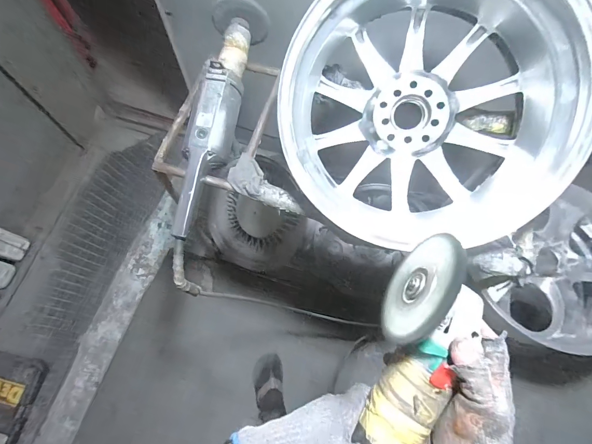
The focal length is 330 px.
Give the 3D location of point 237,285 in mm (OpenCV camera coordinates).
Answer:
(-220, 234, 1208)

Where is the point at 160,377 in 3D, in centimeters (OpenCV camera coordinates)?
(-49.2, 55.8, 116.2)

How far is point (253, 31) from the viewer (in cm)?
74.3

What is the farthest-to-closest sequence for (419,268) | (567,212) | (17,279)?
(17,279)
(567,212)
(419,268)

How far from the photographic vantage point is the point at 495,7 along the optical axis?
2.143 feet

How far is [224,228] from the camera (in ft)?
3.70

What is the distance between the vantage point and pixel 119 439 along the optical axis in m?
1.08

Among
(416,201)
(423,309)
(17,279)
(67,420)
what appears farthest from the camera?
(17,279)

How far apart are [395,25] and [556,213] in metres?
0.72

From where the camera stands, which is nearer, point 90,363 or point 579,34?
point 579,34

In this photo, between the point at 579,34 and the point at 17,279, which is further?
the point at 17,279

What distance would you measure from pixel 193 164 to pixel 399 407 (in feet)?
1.62

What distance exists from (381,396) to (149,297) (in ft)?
3.54

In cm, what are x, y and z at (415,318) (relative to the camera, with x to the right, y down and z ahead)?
(12.2, 9.9, 34.7)

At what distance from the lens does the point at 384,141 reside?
684mm

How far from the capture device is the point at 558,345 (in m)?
0.86

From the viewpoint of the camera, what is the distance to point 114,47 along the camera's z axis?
4.760 ft

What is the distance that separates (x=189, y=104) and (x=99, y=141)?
0.98m

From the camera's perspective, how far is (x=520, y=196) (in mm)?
579

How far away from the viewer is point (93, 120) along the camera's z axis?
4.533 feet

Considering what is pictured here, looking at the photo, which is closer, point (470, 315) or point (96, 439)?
point (470, 315)

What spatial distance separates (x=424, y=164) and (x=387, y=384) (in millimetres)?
469

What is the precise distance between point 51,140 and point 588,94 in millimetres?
1640
